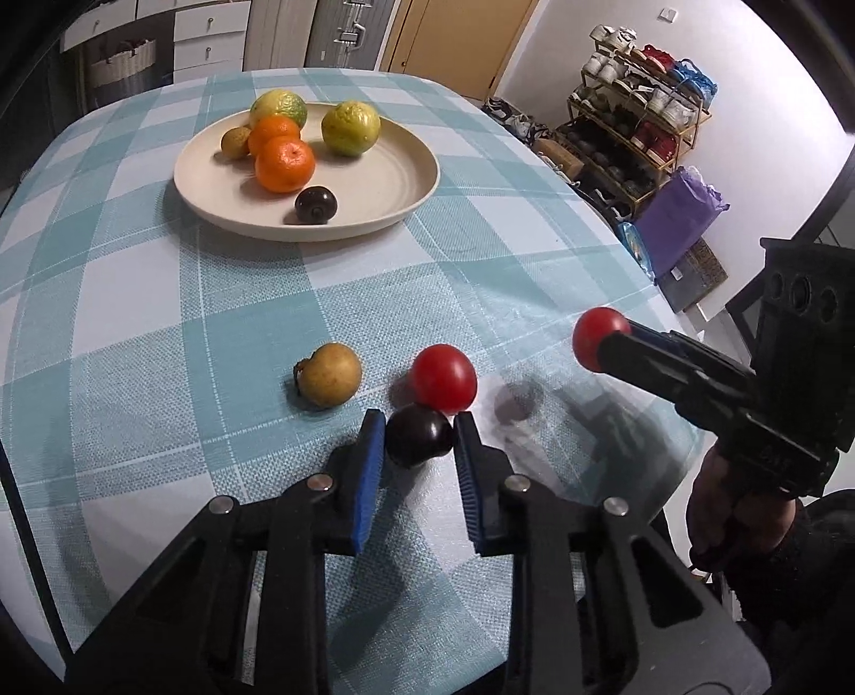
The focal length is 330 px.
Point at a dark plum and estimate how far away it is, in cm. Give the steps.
Position in the image: (418, 434)
Endpoints: (407, 406), (427, 460)
Size in pixels = √((427 − 407)² + (460 − 406)²) = 58 px
Actual size ≈ 2.2 cm
Depth = focal length × actual size / size in pixels = 330 × 2.2 / 58 = 12.5 cm
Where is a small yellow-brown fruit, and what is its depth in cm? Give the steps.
Position in the image: (328, 374)
Endpoints: (312, 353), (347, 400)
Size in pixels = √((347 − 312)² + (400 − 353)²) = 59 px
Actual size ≈ 2.3 cm
Depth = focal length × actual size / size in pixels = 330 × 2.3 / 59 = 12.9 cm
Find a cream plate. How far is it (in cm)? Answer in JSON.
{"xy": [405, 177], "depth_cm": 24.4}
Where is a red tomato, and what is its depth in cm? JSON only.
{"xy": [443, 378], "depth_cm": 13.3}
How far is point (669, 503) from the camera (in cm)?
16.0
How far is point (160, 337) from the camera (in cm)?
12.8
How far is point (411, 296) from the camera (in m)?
0.187
